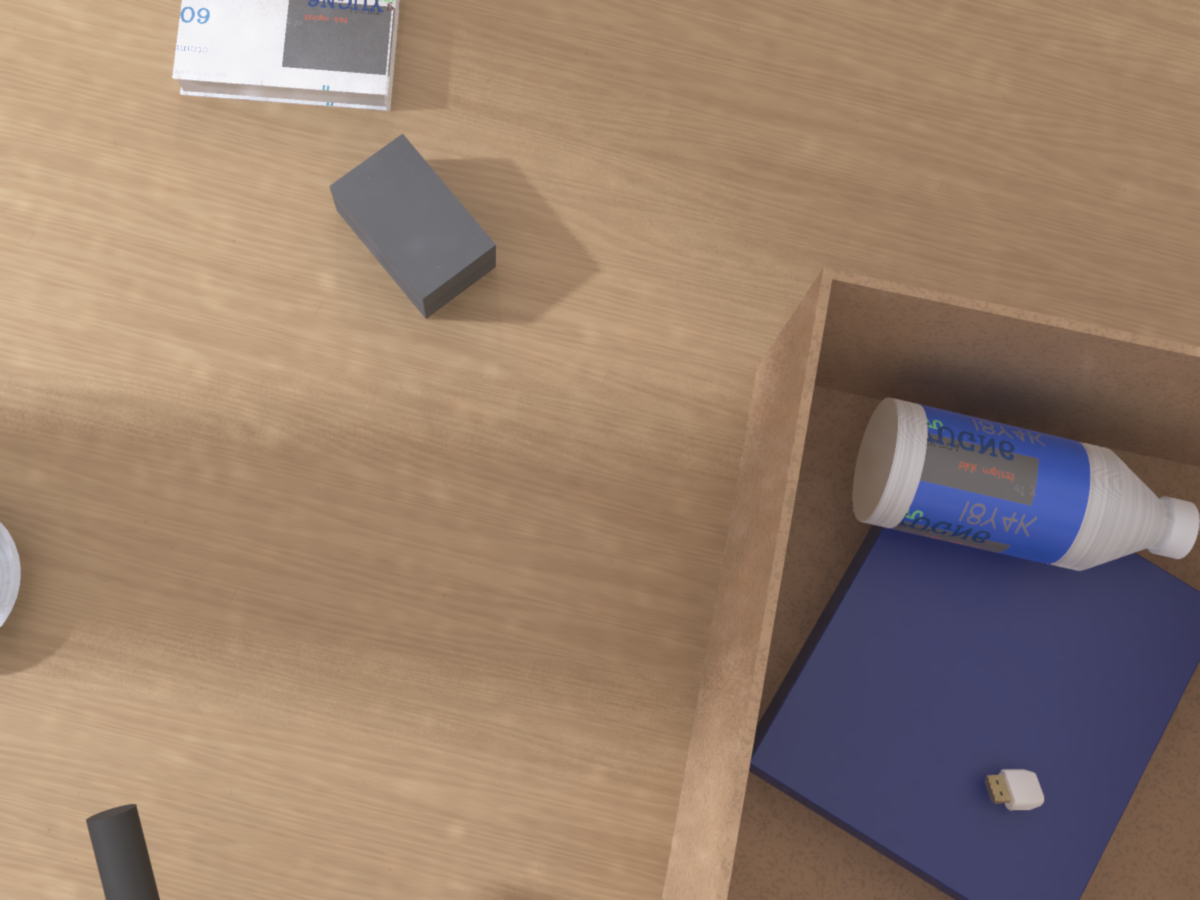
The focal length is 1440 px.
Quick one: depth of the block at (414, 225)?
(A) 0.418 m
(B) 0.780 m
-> B
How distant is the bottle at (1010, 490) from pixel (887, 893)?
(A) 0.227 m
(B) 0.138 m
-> A
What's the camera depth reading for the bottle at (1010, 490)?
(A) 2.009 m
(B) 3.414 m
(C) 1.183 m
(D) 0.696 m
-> D
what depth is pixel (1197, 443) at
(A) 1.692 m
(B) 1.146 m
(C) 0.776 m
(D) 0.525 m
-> C
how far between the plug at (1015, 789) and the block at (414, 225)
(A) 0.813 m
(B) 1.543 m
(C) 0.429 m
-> C
